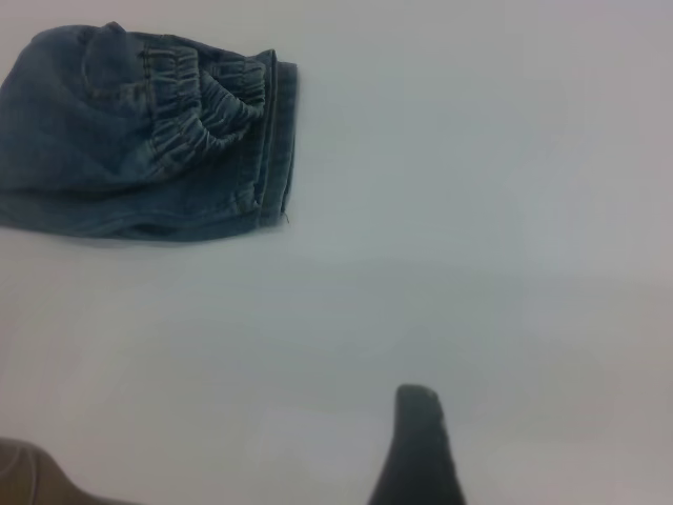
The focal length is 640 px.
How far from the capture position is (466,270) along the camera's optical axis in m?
0.46

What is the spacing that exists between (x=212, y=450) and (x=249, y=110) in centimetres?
28.6

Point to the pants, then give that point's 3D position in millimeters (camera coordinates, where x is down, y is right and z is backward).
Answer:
(104,147), at (-91, -187, -533)

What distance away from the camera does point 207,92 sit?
55.4 cm

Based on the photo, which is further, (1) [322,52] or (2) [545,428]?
(1) [322,52]

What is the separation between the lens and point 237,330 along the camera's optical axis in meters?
0.46

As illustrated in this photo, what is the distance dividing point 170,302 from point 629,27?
0.46 meters

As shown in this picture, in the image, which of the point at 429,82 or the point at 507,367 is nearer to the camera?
the point at 507,367

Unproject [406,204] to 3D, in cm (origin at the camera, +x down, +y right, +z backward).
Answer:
(-4.2, 5.9, -49.7)

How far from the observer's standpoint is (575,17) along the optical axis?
582mm

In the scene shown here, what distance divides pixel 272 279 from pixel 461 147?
0.19 metres

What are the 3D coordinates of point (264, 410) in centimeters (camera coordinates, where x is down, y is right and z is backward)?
(10.2, -4.4, -42.7)

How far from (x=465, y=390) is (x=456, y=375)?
1.2 cm

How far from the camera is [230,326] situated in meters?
0.46

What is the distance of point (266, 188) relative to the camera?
1.688ft

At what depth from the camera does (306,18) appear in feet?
2.04

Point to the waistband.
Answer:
(200, 104)

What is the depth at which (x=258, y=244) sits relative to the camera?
1.623 feet
